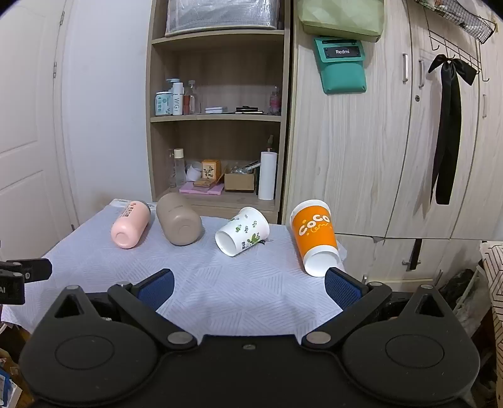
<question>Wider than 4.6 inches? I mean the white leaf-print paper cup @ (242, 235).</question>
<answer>no</answer>
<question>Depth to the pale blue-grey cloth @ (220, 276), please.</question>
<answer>15 inches</answer>
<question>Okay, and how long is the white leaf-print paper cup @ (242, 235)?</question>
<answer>4 inches</answer>
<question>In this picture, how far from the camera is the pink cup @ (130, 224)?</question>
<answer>16 inches</answer>
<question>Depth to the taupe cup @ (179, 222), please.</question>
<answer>16 inches</answer>
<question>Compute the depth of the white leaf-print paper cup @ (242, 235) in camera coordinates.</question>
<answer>16 inches</answer>
